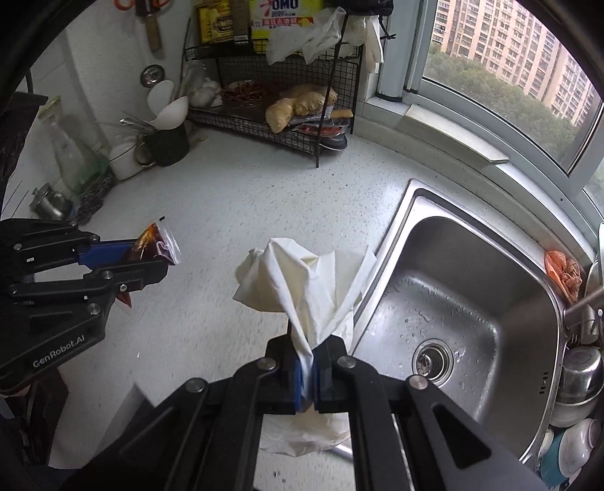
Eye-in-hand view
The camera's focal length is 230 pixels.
- From this vantage point, how far off is the point at 381,114 in centimetres?
- about 34.7 cm
- From this vantage point, how far off is the point at 263,88 in centimetres?
- about 36.3 cm
- From this vantage point, how far off is the point at 239,304 in centimetres?
- about 24.0 cm
- From this vantage point, how far off is the point at 293,209 in centimetres?
- about 30.6 cm
- From this vantage point, how far off is the crumpled white tissue near 302,276 in centimetres?
- about 10.3 cm
- From this vantage point, how far off is the steel sink near 453,302 in centimetres?
- about 42.5 cm
- Of the two, the point at 141,337 and the point at 277,175, which one is farther back?
- the point at 277,175
